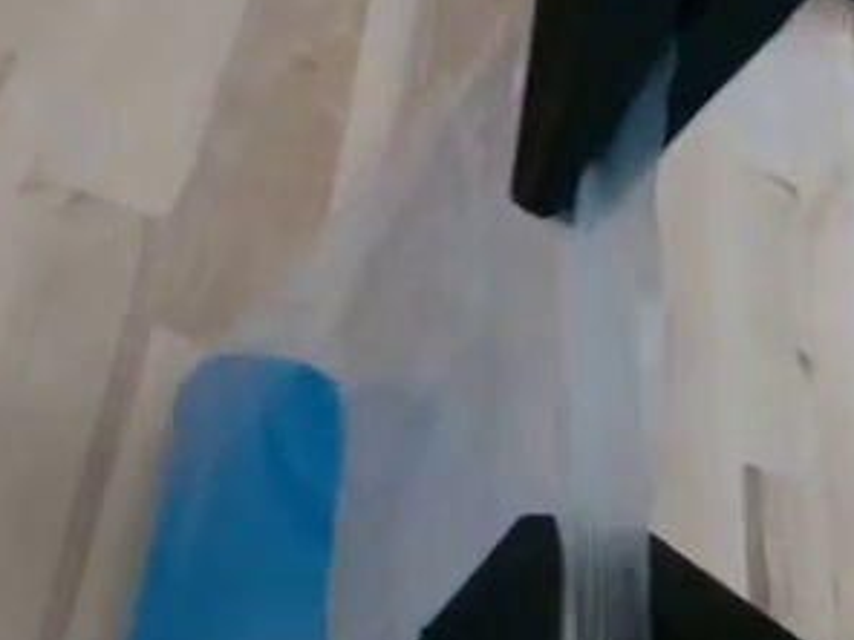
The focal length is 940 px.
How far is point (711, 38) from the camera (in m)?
0.114
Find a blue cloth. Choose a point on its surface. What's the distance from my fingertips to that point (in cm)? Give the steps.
Where the fingertips would meet: at (593, 560), depth: about 10.9 cm
Blue cloth: at (229, 635), depth: about 24.0 cm
Forward = object depth - fingertip depth = 24.0 - 10.9 = 13.1 cm
Right of the fingertips: about -8.1 cm
Down from the fingertips: about 4.2 cm
Straight-line distance = sqrt(forward^2 + right^2 + down^2) = sqrt(13.1^2 + (-8.1)^2 + 4.2^2) = 16.0 cm
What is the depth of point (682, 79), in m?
0.116
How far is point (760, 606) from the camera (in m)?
0.345
